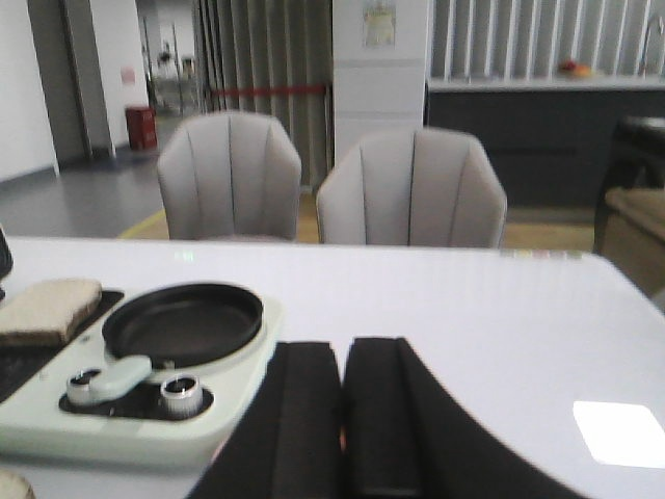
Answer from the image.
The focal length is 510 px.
Prompt: Would you say the spot at pixel (482,451) or the spot at pixel (577,395) is farther from the camera?
Response: the spot at pixel (577,395)

Prompt: From where the camera is, is the spot at pixel (44,449) the more distant one compared to the spot at pixel (581,355)? Answer yes or no.
Response: no

Prompt: I want to know how far the spot at pixel (313,372) is from the camera.
Response: 9.9 cm

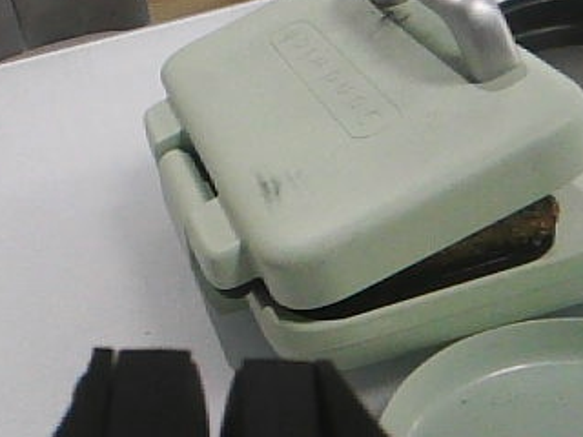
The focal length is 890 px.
Prompt: Would you say the spot at pixel (28,122) or the spot at pixel (487,410) is farther from the camera?
Response: the spot at pixel (28,122)

Prompt: From where the camera is, is the spot at pixel (327,390) the more distant one compared to the spot at pixel (188,148)? Answer yes or no.
Response: no

Prompt: I want to know how far the spot at pixel (137,357) is from the camera.
Response: 10.7 cm

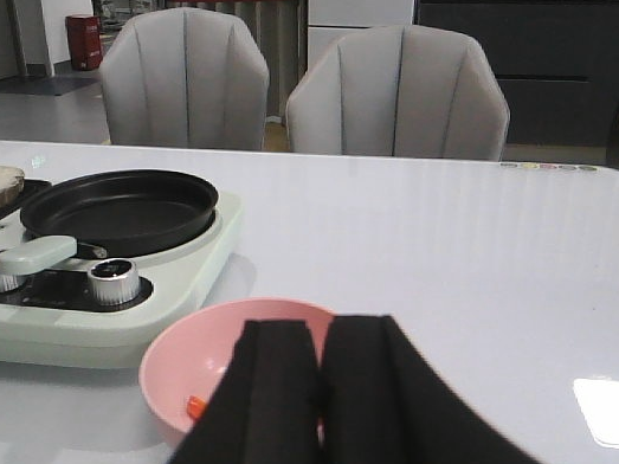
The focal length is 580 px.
Prompt: Would you say the spot at pixel (530,274) or the spot at pixel (144,451) is farther from the camera?
Response: the spot at pixel (530,274)

Prompt: From where the camera is, is the spot at pixel (387,264) the more distant one compared to the spot at pixel (308,378)? Answer yes or no.
Response: yes

Prompt: I want to know how far the spot at pixel (478,186) is from the camera.
Response: 79.1 cm

